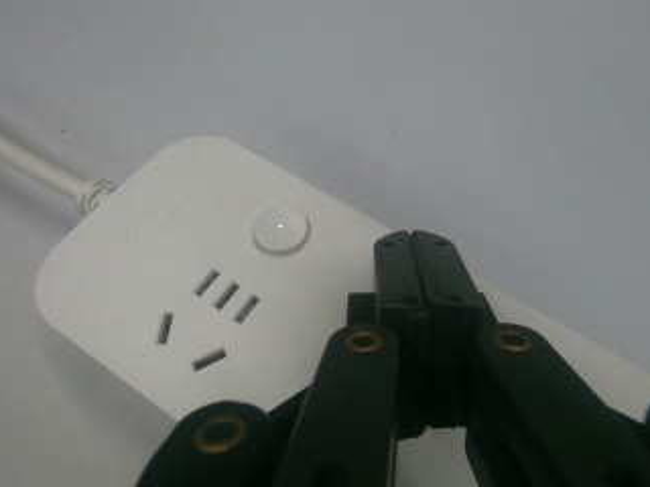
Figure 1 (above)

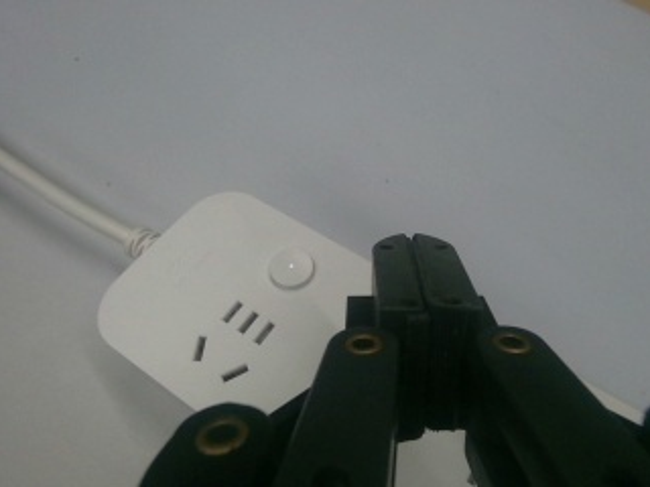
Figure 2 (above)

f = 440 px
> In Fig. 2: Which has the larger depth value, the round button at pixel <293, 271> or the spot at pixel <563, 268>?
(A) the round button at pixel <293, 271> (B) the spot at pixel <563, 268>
(B)
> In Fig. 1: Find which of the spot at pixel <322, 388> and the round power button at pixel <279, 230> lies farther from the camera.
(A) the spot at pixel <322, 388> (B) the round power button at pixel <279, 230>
(B)
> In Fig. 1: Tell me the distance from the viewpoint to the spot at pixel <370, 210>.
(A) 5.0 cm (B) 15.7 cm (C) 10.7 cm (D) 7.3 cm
(B)
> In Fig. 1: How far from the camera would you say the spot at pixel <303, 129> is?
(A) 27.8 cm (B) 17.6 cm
(B)
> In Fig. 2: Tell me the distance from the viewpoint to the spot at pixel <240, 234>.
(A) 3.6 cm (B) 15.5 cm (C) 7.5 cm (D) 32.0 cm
(B)
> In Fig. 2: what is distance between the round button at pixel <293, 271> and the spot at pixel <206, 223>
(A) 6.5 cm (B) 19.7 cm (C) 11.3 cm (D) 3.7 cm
(D)
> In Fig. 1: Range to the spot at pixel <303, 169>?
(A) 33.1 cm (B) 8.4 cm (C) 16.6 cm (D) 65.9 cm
(C)
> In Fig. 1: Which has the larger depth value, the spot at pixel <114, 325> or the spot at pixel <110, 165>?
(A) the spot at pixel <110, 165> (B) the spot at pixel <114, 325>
(A)
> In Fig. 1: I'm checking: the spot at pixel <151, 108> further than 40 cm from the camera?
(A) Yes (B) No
(B)
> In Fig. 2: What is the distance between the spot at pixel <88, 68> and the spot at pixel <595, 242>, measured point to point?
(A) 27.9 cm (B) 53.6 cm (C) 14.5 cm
(A)
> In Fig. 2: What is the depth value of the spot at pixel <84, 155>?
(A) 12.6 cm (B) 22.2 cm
(B)
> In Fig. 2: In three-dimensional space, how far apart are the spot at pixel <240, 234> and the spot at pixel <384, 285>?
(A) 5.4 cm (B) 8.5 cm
(B)
